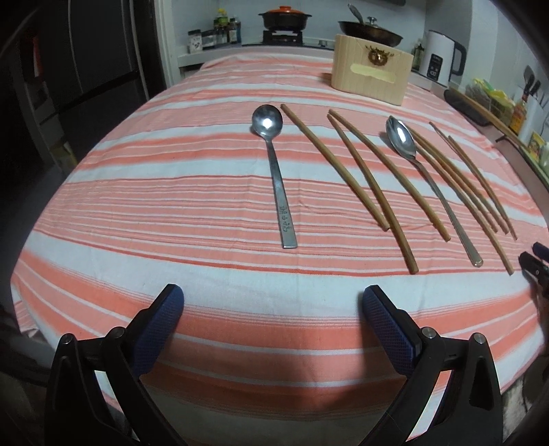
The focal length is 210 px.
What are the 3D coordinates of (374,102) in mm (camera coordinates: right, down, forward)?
(193, -237, 319)

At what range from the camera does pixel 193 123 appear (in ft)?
0.799

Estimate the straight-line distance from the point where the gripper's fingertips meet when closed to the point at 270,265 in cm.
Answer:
1.6

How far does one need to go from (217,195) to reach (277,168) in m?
0.056

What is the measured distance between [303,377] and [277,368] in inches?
0.53

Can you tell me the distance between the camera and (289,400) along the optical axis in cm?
7.3

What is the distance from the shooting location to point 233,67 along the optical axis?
0.492 m

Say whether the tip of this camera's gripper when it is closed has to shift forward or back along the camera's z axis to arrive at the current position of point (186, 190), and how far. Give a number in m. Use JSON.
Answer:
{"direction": "forward", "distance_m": 0.032}

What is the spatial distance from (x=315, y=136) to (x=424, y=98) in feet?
1.810

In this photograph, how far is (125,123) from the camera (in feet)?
0.931

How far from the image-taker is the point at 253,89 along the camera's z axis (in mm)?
330

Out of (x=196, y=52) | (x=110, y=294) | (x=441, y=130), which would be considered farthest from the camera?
(x=196, y=52)

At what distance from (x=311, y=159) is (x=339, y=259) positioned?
10.4 cm

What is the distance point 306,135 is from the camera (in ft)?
0.702

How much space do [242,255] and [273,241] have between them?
0.070 ft

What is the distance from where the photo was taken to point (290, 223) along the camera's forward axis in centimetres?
14.0

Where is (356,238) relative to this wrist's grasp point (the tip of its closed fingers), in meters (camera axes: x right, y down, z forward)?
(0.056, -0.027, 0.003)

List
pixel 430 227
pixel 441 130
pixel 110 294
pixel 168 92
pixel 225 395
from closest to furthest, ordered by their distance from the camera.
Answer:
pixel 225 395
pixel 110 294
pixel 430 227
pixel 441 130
pixel 168 92

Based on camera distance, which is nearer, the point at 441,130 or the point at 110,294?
the point at 110,294

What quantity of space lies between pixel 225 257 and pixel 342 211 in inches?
3.46

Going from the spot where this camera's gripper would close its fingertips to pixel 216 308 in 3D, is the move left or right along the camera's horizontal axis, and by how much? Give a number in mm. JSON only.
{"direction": "left", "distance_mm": 30}

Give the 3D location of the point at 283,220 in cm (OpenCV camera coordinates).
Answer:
(0.7, -0.4, 14.2)

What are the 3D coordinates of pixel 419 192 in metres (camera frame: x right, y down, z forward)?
(0.133, -0.031, 0.158)

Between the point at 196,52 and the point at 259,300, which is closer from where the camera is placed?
the point at 259,300

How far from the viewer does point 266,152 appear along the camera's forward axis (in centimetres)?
19.4

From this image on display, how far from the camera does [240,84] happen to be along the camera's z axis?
352 mm

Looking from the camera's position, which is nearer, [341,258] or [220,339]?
[220,339]
